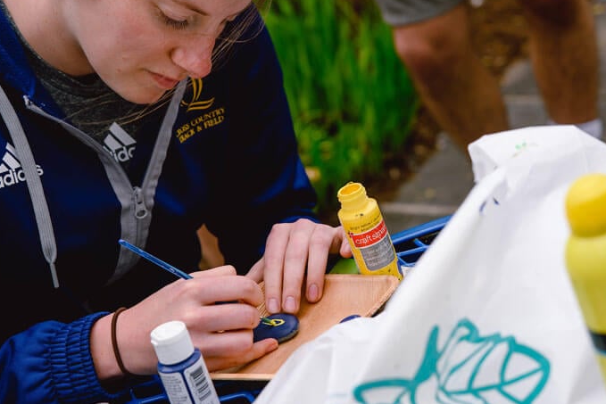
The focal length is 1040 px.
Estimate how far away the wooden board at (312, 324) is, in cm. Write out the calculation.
Endpoints: (214, 379), (381, 276)
Real span ≈ 26.8 cm
Apparent span = √((381 - 214)² + (379 - 276)²) = 196 px
Depth = focal length · real span / apparent span = 1040 · 26.8 / 196 = 142.2 cm
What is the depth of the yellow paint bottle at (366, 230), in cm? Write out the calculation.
Endpoints: (347, 183), (382, 275)
Real span ≈ 13.7 cm
Apparent span = √((382 - 347)² + (275 - 183)²) = 98 px
Depth = focal length · real span / apparent span = 1040 · 13.7 / 98 = 145.4 cm
